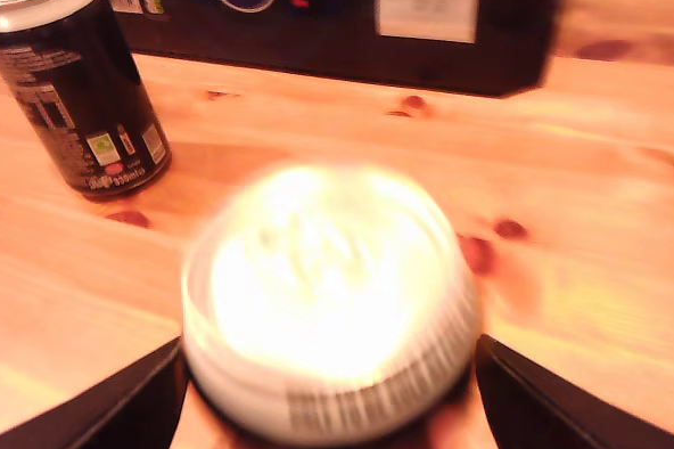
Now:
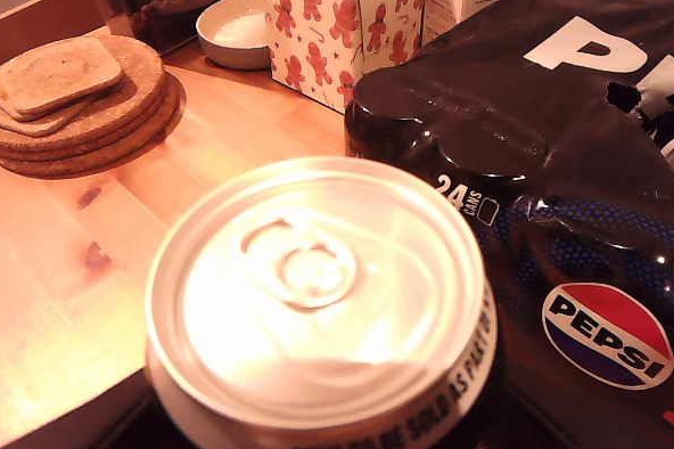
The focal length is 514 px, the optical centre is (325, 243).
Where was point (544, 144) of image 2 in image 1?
out of view
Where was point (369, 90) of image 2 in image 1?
out of view
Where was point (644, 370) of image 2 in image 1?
out of view
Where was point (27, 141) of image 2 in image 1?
out of view
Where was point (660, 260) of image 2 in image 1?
out of view
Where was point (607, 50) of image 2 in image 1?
out of view
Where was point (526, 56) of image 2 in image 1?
out of view
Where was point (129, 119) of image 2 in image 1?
out of view
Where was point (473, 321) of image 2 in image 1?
moved
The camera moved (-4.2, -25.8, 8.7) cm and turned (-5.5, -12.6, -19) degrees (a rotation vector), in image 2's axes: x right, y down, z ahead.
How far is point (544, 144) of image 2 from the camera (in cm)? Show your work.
Same point in image 1: out of view, so can't triangulate
Estimated depth ≈ 26.1 cm
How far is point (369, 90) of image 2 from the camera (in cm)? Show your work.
Same point in image 1: out of view, so can't triangulate
Estimated depth ≈ 30.5 cm
